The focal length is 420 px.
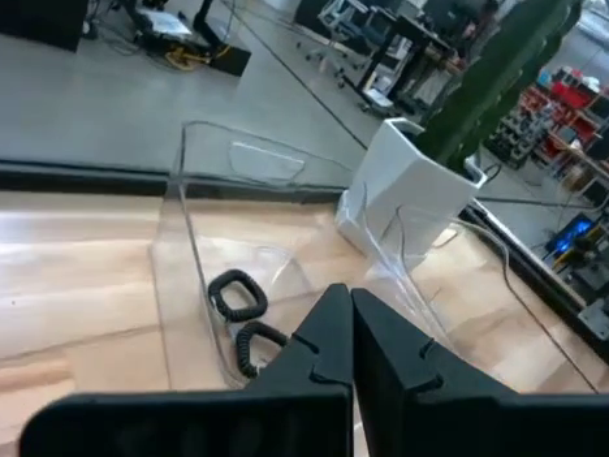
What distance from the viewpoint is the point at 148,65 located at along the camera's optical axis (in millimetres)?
2620

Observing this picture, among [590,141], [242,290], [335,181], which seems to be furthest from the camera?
[590,141]

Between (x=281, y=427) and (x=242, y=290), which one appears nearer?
(x=281, y=427)

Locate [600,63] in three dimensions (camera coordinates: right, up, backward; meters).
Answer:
(2.819, 1.573, -3.905)

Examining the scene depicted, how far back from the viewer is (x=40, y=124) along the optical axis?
5.841ft

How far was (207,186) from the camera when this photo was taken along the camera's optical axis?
0.399 m

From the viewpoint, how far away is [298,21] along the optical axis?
4368 mm

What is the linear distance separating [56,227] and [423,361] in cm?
29.8

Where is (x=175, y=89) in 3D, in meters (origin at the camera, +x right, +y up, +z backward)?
(-0.767, 0.827, -2.525)

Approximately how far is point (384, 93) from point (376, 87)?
0.087 metres

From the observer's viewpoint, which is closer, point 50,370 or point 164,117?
point 50,370

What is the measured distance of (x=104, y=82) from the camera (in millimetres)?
2257

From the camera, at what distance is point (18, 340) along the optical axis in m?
0.227

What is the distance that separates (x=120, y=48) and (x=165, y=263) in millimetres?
2786

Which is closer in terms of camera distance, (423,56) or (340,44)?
(423,56)

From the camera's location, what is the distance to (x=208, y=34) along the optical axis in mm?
3056

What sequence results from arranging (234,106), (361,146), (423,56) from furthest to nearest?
(423,56) > (361,146) > (234,106)

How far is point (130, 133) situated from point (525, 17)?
6.330ft

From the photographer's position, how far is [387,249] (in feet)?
1.469

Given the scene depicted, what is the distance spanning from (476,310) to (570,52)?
470.1cm

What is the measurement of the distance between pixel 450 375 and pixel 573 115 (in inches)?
188.07

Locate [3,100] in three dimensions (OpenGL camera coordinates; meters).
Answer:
(-1.266, 0.536, -1.795)

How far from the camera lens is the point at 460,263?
1.607 ft
